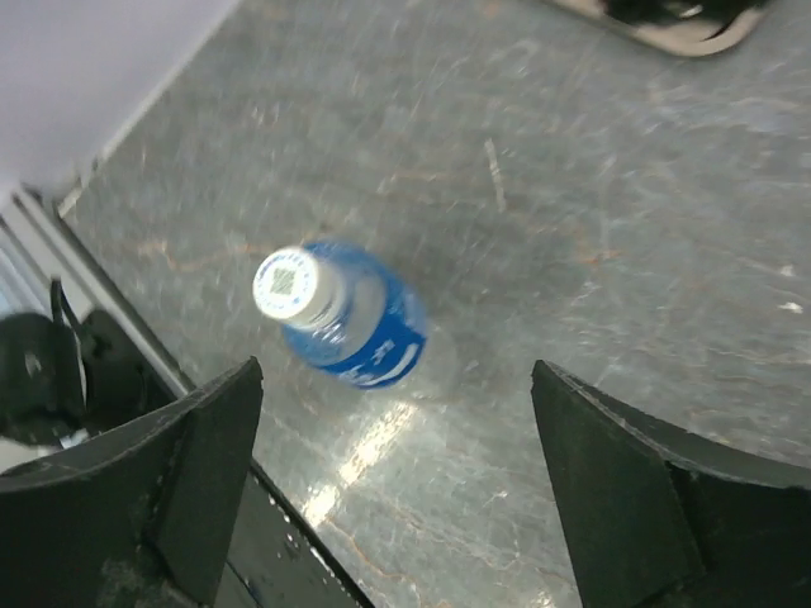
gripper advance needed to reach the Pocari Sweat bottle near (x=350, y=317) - 5.5 cm
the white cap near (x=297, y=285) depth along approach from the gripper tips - 5.3 cm
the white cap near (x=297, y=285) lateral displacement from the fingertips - left by 4.0 cm
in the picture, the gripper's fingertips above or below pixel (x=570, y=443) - above
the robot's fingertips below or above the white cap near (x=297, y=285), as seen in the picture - below
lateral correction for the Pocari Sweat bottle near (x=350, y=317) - left
